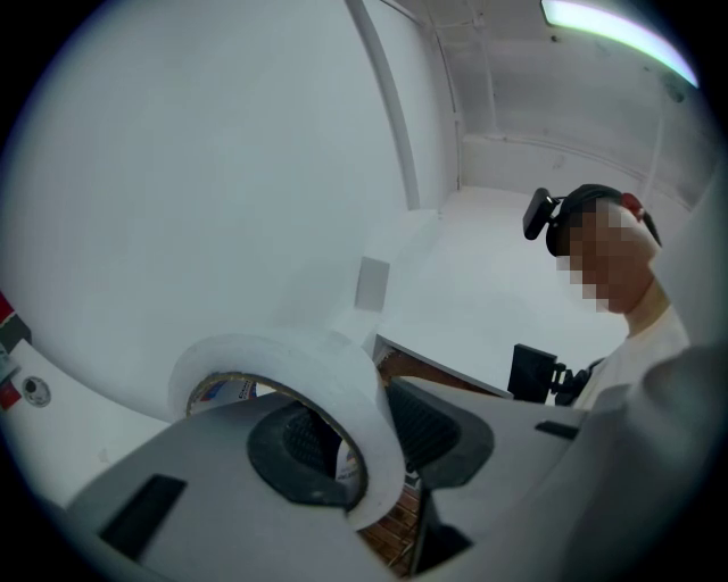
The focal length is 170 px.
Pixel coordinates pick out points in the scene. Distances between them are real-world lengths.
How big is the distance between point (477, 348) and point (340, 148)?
0.906 metres

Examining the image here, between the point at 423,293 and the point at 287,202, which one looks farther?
the point at 423,293

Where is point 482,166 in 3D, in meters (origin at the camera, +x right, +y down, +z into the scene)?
(1.126, -1.224, 1.243)

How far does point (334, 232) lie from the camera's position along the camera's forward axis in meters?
0.613

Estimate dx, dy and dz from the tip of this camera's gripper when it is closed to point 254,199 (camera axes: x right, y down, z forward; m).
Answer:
(-0.297, -0.296, 0.256)

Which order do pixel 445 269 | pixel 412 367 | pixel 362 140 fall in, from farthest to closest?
pixel 445 269, pixel 412 367, pixel 362 140

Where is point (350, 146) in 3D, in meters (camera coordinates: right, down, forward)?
(-0.057, -0.557, 0.531)

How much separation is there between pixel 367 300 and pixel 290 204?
0.511 metres

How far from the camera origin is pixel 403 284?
32.42 inches

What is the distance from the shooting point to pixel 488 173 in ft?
4.127

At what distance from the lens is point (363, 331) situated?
2.403 feet

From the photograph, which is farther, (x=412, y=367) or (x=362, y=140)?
(x=412, y=367)

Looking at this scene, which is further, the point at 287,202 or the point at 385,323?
the point at 385,323

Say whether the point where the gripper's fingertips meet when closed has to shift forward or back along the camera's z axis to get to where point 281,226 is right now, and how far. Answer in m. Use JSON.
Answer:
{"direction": "forward", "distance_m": 0.341}

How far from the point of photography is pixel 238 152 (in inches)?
11.36

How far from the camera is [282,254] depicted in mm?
480

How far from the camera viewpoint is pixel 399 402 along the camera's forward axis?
85mm

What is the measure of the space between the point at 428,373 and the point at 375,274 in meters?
0.511

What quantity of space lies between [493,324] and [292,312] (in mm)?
788

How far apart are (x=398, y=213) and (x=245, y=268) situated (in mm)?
823

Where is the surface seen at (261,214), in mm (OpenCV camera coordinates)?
(-280, -211, 393)

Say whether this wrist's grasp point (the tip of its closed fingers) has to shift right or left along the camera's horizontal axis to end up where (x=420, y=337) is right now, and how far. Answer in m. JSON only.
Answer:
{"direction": "right", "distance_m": 0.220}

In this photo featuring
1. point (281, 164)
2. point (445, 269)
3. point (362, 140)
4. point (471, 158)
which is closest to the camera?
point (281, 164)

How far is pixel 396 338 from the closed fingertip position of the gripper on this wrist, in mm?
640

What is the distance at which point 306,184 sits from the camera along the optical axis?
46.4 cm

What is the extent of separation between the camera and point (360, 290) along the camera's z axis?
815 mm

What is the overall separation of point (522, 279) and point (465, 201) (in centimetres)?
93.8
